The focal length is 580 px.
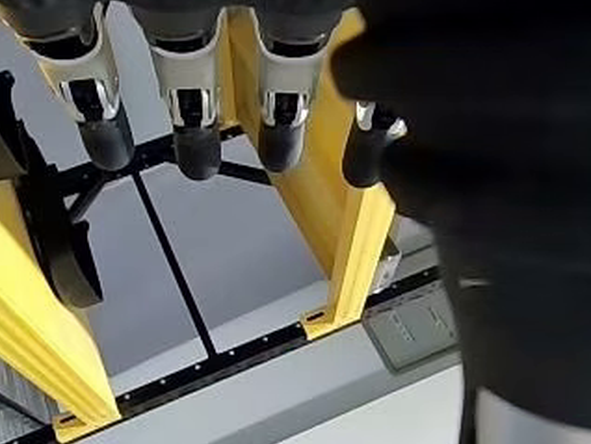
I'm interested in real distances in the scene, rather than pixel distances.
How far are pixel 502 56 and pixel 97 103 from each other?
4.82 inches

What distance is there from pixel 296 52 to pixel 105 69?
4.7 cm

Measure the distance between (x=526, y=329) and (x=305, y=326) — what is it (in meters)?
0.724

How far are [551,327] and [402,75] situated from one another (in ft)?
0.096

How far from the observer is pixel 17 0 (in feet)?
0.315

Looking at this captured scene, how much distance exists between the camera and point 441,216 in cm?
6.5

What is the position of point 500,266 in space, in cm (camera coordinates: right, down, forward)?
(2.0, 0.5, 6.1)

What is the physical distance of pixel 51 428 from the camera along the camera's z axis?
2.275 feet

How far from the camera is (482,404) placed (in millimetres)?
70

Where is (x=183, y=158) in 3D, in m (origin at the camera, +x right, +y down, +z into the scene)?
(-0.038, -0.021, 0.197)

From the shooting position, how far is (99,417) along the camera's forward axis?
26.75 inches

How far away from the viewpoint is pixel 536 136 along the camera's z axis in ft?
0.186

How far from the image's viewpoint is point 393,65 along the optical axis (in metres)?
0.064

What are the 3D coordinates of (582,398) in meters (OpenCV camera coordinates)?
(0.029, 0.018, 0.061)

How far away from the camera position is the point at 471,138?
0.200 ft

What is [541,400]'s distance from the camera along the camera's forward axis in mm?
63
